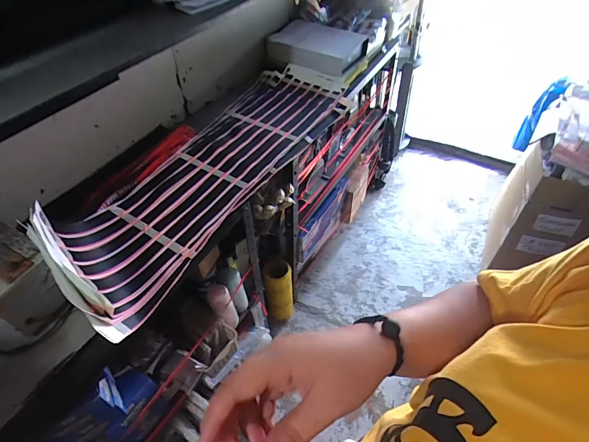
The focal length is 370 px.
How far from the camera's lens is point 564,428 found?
19.0 centimetres

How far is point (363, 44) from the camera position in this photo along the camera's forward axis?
1467mm

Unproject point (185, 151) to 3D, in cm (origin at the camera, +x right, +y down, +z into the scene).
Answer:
(-28.4, -18.1, 95.8)

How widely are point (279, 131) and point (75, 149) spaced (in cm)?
50.7

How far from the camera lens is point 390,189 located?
79.22 inches

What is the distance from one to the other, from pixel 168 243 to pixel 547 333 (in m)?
0.679

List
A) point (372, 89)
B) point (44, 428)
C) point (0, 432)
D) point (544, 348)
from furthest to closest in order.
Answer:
1. point (372, 89)
2. point (44, 428)
3. point (0, 432)
4. point (544, 348)

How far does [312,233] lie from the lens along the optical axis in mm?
1336

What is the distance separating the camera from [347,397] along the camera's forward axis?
9.87 inches

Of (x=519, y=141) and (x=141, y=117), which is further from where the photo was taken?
(x=519, y=141)

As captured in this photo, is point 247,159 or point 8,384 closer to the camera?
point 8,384

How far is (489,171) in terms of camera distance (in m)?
2.069

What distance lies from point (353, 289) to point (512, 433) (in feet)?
4.585

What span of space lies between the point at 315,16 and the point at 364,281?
120.3 cm

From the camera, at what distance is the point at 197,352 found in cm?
90.9

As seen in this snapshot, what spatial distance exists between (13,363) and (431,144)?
2.280m

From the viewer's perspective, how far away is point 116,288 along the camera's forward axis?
25.58 inches

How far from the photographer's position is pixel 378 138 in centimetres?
180.1

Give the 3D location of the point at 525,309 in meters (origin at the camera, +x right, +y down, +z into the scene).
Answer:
(0.187, 0.072, 0.296)

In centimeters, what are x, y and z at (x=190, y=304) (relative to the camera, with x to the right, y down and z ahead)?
(-26.8, 21.5, 94.8)

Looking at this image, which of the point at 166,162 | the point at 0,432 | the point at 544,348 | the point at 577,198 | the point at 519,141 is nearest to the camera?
the point at 544,348

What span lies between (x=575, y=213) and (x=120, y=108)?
56.48 inches

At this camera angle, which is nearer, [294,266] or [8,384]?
[8,384]
